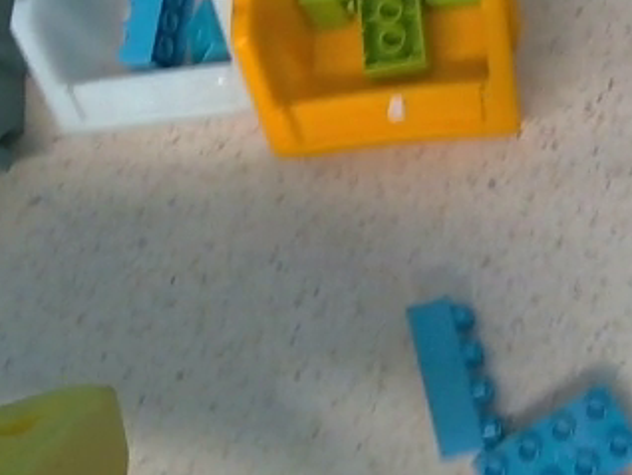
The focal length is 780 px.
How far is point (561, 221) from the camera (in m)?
0.361
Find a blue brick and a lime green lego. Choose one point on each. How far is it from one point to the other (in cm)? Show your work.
Blue brick: pixel (581, 444), depth ≈ 31.0 cm
Lime green lego: pixel (392, 20), depth ≈ 39.0 cm
Difference in the image plane ≈ 19.6 cm
Depth difference = 39.0 − 31.0 = 8.0 cm
Total distance = √(difference in the image plane² + depth difference²) = √(19.6² + 8.0²) = 21.2 cm
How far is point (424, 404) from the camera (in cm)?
35.0
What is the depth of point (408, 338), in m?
0.362
